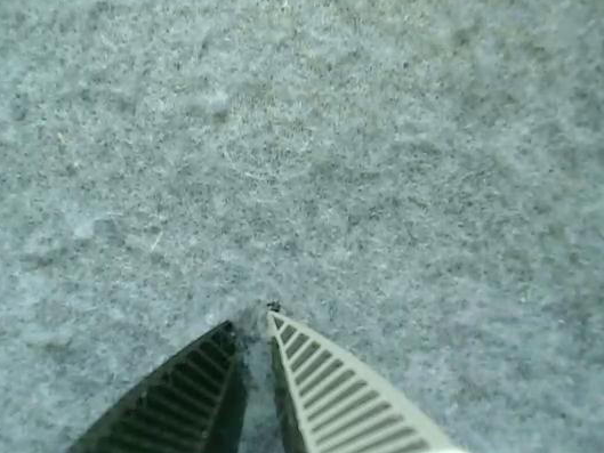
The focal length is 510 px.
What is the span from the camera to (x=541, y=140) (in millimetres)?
135

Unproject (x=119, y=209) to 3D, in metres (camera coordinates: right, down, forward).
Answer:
(-0.049, -0.005, 0.137)

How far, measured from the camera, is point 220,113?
5.46 inches

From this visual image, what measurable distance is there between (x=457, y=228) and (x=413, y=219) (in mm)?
11

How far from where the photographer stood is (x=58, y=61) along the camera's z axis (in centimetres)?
14.2

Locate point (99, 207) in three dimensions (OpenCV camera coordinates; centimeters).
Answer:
(-5.4, -0.5, 13.7)

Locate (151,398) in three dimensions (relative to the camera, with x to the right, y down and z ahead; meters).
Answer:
(-0.028, 0.032, 0.094)

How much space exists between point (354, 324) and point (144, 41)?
9.5 cm

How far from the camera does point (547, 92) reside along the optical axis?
0.445 ft

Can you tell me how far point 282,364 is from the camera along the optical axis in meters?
0.107

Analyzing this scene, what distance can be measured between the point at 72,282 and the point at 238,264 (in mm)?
45

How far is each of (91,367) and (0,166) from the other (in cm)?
6.1

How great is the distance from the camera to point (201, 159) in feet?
0.452

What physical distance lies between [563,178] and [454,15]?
5.1 cm

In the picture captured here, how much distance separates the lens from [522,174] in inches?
5.28

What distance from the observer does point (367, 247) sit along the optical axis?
134mm

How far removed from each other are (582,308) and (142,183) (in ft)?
0.384

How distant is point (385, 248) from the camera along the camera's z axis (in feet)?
0.438
